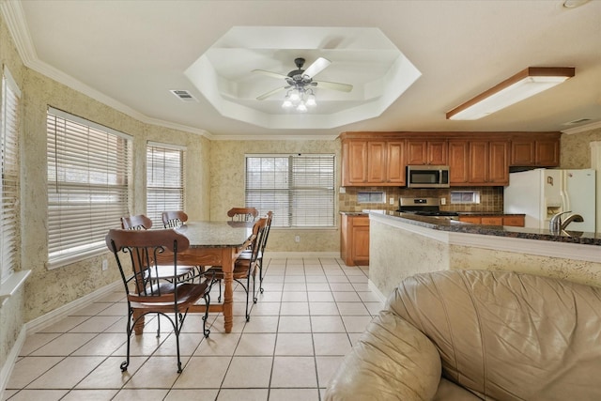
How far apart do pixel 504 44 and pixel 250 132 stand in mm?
3713

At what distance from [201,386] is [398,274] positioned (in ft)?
6.02

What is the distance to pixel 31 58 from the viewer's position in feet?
7.09

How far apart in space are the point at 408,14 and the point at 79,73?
295 cm

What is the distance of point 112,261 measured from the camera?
318cm

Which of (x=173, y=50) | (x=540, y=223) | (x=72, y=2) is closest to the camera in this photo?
(x=72, y=2)

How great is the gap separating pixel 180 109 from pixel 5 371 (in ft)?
9.67

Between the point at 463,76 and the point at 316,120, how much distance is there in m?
2.39

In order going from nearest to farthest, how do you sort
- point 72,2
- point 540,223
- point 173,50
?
point 72,2, point 173,50, point 540,223

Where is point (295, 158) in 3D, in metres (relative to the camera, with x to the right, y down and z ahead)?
(-0.10, -0.82, 4.96)

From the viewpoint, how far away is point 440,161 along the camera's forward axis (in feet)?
14.8

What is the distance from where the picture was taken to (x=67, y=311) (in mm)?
2537

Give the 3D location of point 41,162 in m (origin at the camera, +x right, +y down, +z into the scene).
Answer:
(-2.37, -0.34, 2.33)

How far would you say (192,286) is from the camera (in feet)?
6.61

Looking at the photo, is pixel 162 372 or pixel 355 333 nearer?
pixel 162 372

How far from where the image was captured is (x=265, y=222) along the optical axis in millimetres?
2553

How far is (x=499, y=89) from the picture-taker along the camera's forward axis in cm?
252

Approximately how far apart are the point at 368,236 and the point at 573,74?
2.98 metres

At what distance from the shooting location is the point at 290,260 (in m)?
4.68

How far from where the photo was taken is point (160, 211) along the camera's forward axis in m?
4.09

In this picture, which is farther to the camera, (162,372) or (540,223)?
(540,223)

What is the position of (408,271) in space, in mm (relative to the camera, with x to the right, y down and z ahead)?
(950, 625, 2229)

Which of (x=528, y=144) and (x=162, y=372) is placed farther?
(x=528, y=144)
